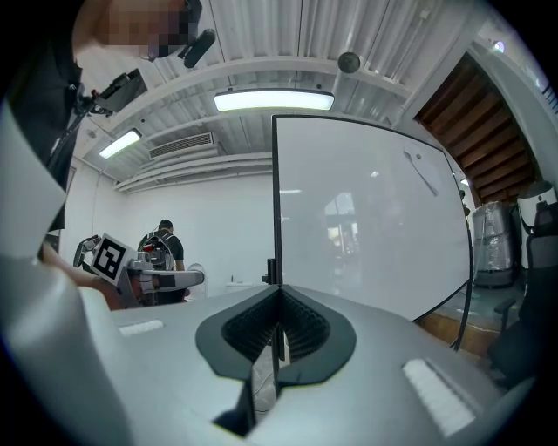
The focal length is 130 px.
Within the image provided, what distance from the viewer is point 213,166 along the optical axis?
2.036 m

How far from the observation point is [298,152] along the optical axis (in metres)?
0.440

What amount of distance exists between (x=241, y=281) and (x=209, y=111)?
8.356ft

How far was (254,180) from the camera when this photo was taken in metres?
2.363

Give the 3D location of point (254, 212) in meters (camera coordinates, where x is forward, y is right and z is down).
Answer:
(2.241, -0.458, -0.139)

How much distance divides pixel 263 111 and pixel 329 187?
1.466 metres

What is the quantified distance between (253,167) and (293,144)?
2065mm

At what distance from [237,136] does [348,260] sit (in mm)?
2285

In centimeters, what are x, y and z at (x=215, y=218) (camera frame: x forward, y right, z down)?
(224.8, -117.7, -5.1)

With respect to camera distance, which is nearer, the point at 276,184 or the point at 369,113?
the point at 276,184

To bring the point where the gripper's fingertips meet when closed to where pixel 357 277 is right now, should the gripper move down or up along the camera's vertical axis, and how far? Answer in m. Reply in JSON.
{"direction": "down", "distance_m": 0.122}

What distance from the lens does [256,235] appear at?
215.7 cm

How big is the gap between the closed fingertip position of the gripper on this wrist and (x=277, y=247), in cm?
26.3

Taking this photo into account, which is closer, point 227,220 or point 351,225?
point 351,225

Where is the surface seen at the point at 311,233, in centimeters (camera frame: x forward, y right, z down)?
(38.3, 9.1, 3.6)

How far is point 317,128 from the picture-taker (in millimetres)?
470

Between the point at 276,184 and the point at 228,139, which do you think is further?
the point at 228,139

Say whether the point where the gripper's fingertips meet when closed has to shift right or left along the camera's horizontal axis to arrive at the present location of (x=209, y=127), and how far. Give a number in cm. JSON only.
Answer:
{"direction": "left", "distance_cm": 105.6}

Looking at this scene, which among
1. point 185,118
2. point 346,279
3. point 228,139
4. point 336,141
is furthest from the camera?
point 228,139

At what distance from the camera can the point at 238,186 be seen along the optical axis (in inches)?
92.53

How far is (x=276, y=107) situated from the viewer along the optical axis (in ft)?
3.749

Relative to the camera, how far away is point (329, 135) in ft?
1.522

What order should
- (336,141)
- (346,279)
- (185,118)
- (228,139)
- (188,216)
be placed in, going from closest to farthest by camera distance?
1. (346,279)
2. (336,141)
3. (185,118)
4. (228,139)
5. (188,216)

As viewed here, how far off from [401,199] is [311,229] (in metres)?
0.408

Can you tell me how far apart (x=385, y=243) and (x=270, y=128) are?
211.6cm

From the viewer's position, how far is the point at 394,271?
0.359 m

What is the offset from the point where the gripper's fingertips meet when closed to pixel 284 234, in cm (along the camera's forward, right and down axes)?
(27.2, 1.8, -1.3)
